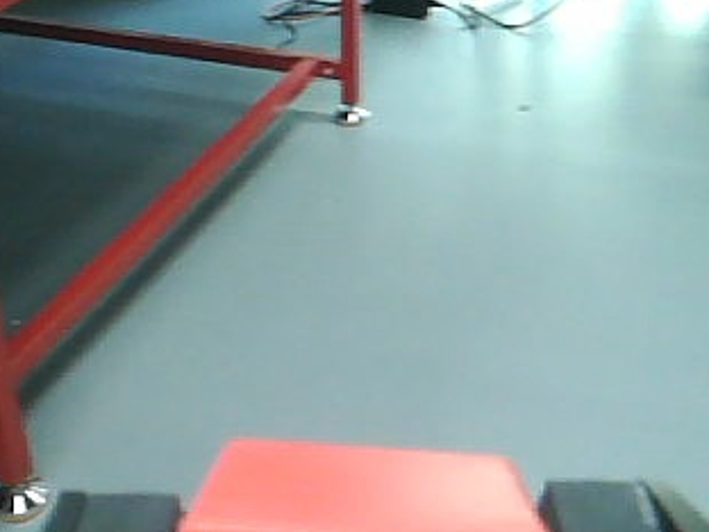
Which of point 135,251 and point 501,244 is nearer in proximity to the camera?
point 135,251

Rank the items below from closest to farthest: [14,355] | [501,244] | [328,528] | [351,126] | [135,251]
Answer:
1. [328,528]
2. [14,355]
3. [135,251]
4. [501,244]
5. [351,126]

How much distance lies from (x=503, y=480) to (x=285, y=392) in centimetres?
165.7

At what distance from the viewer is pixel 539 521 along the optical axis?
10.0 centimetres

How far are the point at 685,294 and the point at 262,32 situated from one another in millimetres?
1537

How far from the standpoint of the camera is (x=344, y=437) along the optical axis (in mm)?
1654

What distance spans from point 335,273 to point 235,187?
403 mm

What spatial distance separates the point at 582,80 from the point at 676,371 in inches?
45.91

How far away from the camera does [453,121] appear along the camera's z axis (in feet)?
8.444

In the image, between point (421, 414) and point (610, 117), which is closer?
point (421, 414)

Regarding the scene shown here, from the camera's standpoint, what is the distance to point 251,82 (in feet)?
9.099

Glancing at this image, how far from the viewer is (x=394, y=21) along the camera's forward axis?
313.8 centimetres

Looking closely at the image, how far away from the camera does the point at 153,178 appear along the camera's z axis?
2.357 meters

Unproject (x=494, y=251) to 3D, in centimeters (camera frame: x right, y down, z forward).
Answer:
(26.2, -2.8, 208.7)

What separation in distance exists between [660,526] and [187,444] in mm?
1591

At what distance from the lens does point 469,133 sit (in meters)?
2.515

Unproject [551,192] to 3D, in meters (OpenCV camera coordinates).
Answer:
(0.401, -0.151, 2.275)

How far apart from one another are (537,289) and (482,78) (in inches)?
37.62

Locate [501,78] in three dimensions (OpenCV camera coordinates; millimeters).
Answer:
(367, -468, 2782)

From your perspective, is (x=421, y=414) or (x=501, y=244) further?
(x=501, y=244)

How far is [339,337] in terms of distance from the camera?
186.6 centimetres

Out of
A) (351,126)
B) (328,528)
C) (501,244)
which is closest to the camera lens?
(328,528)

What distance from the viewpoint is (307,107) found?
8.703 feet
